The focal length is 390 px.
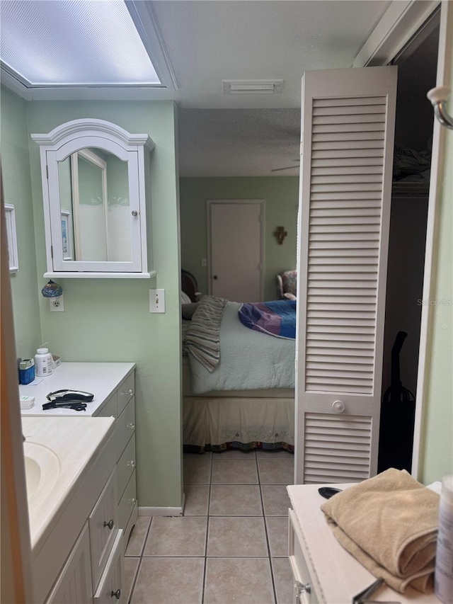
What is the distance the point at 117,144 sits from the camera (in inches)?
71.9

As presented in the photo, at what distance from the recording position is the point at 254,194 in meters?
5.68

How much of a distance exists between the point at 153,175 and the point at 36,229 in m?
0.65

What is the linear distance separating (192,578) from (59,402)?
1013mm

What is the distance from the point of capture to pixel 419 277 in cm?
209

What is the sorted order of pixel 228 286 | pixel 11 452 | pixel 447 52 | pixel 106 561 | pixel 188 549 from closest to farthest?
pixel 11 452, pixel 447 52, pixel 106 561, pixel 188 549, pixel 228 286

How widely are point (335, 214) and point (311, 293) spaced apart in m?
0.32

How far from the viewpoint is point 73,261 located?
1.89 m

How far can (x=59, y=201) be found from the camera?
73.0 inches

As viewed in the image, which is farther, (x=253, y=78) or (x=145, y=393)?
(x=145, y=393)

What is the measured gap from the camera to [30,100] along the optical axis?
1.91 meters

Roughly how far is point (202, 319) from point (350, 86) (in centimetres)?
191

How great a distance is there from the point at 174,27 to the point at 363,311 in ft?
3.97

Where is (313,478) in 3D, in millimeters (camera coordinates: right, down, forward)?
(365, 741, 1656)

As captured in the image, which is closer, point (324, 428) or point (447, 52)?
point (447, 52)

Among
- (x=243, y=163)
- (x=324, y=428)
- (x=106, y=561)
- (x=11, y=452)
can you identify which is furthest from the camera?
(x=243, y=163)

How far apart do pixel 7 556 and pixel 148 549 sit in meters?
1.66

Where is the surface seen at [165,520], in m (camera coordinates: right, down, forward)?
(-0.34, 1.20, 2.16)

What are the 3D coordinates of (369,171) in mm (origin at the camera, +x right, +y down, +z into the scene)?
(538, -494, 1486)

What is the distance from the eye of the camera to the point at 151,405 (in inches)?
84.4

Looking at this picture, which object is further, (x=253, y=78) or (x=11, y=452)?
(x=253, y=78)

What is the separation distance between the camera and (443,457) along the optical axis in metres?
1.01

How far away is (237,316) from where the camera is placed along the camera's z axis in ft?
10.8
